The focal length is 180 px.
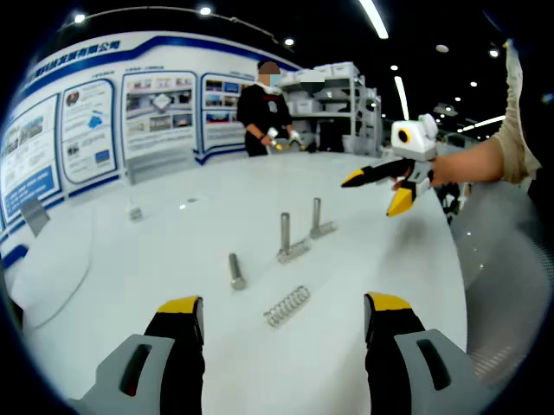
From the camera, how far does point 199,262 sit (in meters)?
0.23

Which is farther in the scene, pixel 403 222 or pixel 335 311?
pixel 403 222

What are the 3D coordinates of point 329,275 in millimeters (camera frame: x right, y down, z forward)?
(59, 77, 208)

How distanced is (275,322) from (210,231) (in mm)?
211

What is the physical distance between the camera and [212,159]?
2.22 meters

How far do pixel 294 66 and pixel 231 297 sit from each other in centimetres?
397.3

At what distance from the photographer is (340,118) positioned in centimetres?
222.5

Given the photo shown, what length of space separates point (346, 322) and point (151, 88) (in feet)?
7.68

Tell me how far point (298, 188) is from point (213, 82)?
224.6 centimetres

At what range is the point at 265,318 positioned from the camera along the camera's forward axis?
0.502ft

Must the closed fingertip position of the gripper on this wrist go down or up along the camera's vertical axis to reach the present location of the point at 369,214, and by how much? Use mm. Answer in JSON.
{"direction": "up", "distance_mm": 52}

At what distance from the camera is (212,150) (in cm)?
218.3

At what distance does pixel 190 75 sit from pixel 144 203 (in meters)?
2.06

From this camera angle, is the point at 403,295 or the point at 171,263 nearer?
the point at 403,295

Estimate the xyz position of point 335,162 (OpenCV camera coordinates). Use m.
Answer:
(0.344, -0.311, 1.086)

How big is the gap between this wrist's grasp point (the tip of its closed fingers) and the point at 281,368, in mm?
65

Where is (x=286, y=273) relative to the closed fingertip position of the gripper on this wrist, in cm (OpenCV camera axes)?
(0.4, 1.6, 9.7)

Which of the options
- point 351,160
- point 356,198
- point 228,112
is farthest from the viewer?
point 228,112

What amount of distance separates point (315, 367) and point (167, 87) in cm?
238.9

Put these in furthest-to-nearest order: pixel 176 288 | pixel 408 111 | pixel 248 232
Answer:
pixel 408 111
pixel 248 232
pixel 176 288

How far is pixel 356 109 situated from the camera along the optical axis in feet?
6.98

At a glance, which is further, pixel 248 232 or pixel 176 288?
pixel 248 232

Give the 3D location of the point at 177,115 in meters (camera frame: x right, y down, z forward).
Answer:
(-1.176, -1.109, 1.661)

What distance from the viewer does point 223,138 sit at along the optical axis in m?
2.25

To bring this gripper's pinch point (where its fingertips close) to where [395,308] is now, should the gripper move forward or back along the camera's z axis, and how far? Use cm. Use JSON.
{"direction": "back", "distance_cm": 3.8}

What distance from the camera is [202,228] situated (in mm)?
315

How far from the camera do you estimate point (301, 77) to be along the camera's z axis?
2302 millimetres
